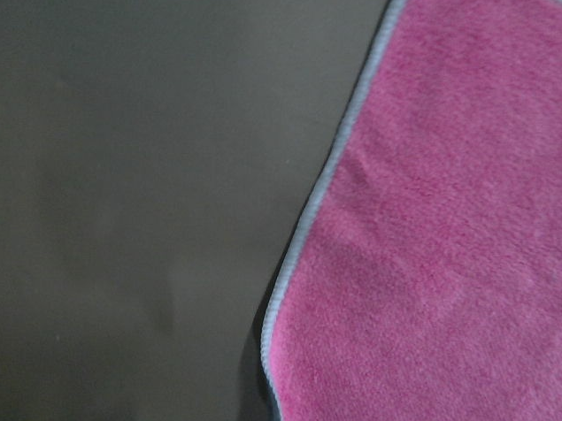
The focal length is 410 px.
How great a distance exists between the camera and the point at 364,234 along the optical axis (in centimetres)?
19.5

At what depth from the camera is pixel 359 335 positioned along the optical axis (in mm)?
197

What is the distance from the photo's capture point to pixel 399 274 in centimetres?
19.5

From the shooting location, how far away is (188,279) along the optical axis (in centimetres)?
20.3

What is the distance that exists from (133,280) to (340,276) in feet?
0.334

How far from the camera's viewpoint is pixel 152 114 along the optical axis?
200 mm

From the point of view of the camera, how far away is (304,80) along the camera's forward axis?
0.197 metres

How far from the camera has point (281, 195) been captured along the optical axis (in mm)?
200

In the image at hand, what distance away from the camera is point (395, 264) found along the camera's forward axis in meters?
0.195

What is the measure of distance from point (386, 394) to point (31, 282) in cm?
18.3

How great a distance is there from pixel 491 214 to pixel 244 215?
4.60 inches

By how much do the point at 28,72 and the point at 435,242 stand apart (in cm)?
21.3

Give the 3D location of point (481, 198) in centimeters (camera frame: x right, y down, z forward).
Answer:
(9.4, -0.6, 19.3)

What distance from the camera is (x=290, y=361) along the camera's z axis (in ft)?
0.651

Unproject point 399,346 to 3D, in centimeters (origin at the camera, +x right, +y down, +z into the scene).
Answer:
(5.7, 6.5, 19.6)

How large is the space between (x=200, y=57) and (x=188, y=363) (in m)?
0.150

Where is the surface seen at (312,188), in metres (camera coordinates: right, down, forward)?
(0.015, -0.011, 0.200)

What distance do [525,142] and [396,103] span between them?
6.3cm
